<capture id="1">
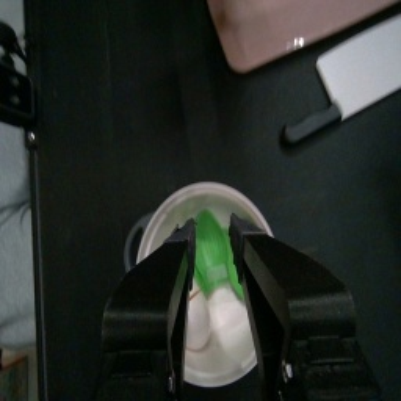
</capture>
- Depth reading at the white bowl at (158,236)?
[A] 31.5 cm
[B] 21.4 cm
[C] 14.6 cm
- B
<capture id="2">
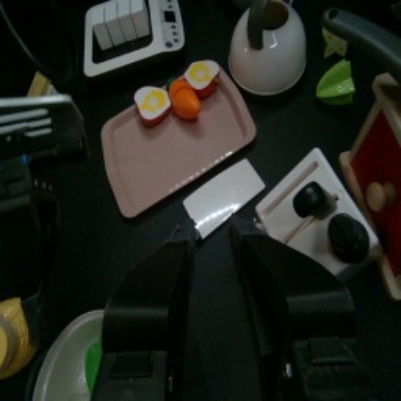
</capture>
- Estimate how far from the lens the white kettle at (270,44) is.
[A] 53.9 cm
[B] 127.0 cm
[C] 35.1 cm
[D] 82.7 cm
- C
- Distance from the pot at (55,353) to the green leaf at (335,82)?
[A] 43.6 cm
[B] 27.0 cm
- A
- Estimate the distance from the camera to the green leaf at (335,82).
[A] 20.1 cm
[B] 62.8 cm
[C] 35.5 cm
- C
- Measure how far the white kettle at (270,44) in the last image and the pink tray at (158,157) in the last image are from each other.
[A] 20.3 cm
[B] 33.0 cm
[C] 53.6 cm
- A
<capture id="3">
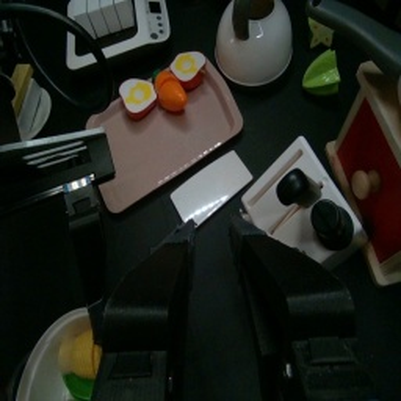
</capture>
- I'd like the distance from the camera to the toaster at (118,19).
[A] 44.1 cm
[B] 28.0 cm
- A
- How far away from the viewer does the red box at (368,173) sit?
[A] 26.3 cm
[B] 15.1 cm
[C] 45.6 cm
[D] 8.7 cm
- A
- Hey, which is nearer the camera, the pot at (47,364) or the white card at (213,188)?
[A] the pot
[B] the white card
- A
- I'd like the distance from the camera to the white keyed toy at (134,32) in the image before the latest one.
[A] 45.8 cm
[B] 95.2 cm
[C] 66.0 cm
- A
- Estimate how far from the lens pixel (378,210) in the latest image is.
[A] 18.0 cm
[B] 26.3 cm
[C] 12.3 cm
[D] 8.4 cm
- B
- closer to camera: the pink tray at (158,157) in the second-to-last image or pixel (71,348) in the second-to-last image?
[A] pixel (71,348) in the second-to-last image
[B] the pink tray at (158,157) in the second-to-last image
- A
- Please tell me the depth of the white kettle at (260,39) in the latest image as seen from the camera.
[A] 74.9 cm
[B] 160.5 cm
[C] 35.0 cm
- C
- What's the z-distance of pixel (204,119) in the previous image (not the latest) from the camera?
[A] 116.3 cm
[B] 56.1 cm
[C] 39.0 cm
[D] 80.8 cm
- C
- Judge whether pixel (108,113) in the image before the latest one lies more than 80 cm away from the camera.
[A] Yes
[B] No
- B
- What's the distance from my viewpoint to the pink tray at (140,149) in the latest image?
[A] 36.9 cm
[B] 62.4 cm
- A
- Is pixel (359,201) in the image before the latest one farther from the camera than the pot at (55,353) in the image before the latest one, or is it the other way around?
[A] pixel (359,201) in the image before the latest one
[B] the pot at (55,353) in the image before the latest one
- A
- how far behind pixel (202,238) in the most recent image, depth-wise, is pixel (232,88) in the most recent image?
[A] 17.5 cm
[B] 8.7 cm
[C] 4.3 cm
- B
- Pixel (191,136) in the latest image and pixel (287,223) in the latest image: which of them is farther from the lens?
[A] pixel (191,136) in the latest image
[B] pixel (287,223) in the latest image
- A
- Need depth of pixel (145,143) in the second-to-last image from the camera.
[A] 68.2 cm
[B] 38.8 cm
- B
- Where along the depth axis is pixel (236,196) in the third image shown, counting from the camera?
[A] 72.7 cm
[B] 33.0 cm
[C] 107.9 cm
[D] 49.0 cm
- B
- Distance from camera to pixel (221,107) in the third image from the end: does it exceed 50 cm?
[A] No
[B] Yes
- A
